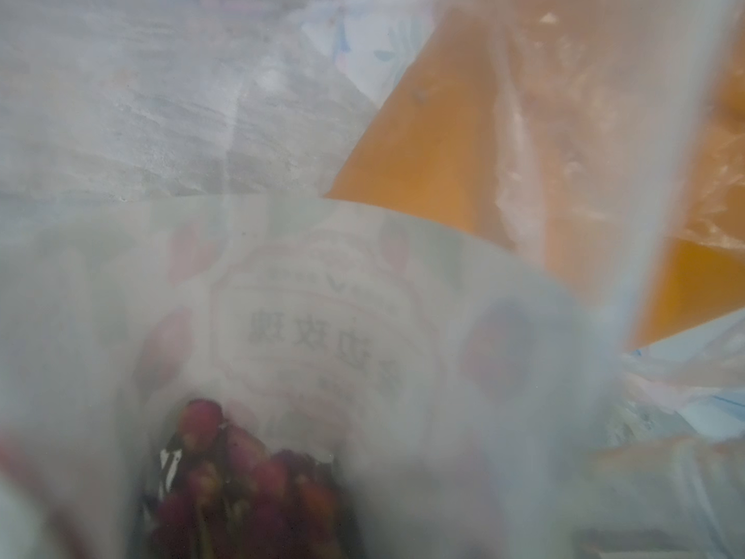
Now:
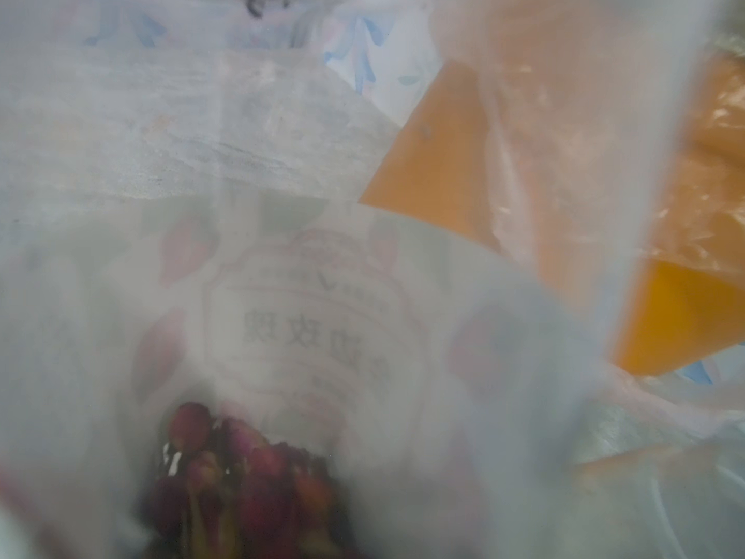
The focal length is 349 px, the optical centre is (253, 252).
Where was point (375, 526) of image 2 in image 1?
on the gripper
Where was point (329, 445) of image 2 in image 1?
moved
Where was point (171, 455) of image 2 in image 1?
on the gripper
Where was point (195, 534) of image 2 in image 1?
on the gripper
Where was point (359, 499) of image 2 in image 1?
on the gripper
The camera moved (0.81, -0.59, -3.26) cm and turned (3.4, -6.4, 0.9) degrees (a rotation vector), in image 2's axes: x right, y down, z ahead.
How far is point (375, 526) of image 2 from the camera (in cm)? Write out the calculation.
Same point in image 1: it moves with the camera, so can't triangulate
Estimated depth ~ 6.4 cm
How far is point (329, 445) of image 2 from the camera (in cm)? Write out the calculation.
Same point in image 1: it moved, so can't triangulate
Estimated depth ~ 7.4 cm
